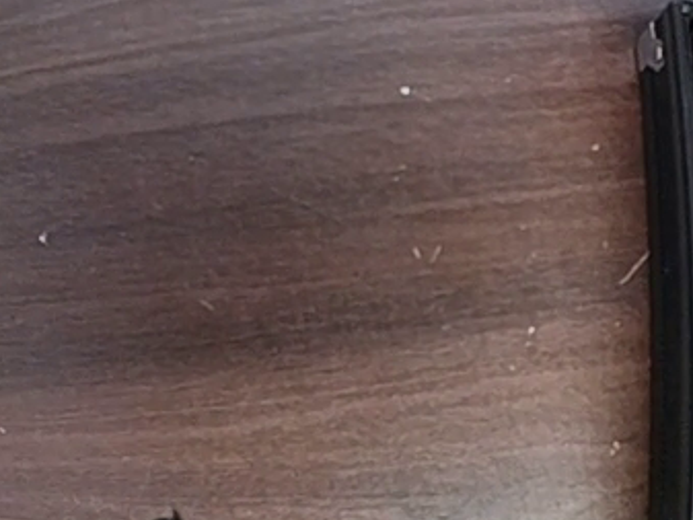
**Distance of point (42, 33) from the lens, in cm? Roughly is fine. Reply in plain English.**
From where the picture was taken, point (42, 33) is about 22 cm away.

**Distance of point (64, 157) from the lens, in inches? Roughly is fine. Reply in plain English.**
The distance from the camera to point (64, 157) is 9 in.

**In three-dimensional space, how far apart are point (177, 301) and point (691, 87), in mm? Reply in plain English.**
Point (691, 87) lies at a distance from point (177, 301) of about 181 mm.

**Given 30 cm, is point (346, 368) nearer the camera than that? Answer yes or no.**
yes

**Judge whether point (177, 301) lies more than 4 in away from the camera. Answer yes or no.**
yes

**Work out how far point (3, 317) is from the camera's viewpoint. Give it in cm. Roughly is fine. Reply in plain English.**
Point (3, 317) sits 21 cm from the camera.

